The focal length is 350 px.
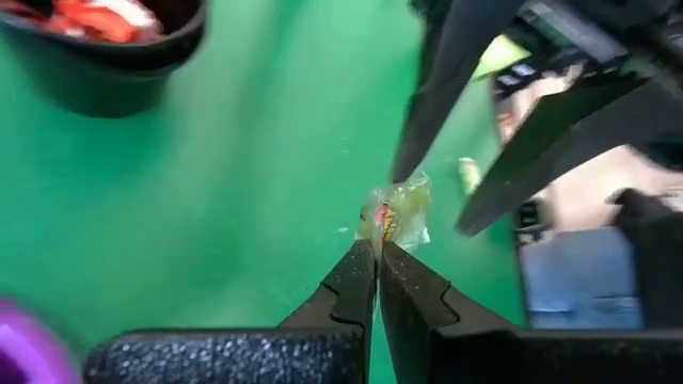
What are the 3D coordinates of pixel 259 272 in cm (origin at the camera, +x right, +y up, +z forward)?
(-7.7, -7.1, 31.6)

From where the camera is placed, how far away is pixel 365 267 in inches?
3.31

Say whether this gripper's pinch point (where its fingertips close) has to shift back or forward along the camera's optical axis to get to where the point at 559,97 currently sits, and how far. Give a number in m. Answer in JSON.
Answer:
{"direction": "forward", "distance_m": 0.031}

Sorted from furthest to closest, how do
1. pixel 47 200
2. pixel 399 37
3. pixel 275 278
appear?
1. pixel 399 37
2. pixel 275 278
3. pixel 47 200

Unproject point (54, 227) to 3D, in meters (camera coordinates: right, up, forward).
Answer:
(-0.212, -0.024, 0.250)

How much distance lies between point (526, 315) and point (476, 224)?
0.45 metres

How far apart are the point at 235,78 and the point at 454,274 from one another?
1.154 ft

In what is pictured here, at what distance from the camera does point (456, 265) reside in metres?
0.45

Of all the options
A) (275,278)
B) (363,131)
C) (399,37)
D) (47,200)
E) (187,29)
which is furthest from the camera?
(399,37)

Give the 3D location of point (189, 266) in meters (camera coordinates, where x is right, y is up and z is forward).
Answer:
(-0.130, -0.059, 0.288)

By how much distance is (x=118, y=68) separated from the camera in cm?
22.0

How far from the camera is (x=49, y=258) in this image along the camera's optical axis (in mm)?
243

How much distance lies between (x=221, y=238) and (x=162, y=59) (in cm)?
15.1

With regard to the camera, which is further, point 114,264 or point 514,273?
point 514,273

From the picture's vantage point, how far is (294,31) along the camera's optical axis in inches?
17.33

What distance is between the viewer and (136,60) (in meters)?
0.22

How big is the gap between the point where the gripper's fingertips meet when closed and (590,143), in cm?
8.4

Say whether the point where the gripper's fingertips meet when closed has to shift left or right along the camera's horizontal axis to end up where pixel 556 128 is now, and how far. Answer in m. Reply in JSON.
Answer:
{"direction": "right", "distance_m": 0.067}

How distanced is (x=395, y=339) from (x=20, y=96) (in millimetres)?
339

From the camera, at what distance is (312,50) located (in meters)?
0.45

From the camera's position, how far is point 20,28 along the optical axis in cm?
18.1

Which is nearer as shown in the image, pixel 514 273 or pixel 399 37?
pixel 514 273

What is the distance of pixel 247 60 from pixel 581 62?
13.42 inches

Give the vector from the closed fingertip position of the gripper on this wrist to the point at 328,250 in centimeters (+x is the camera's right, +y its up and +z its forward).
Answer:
(-2.7, -3.8, 25.1)

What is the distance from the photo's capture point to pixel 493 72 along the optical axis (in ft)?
1.75

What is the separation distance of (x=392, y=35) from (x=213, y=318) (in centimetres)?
47.9

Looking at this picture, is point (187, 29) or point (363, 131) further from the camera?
point (363, 131)
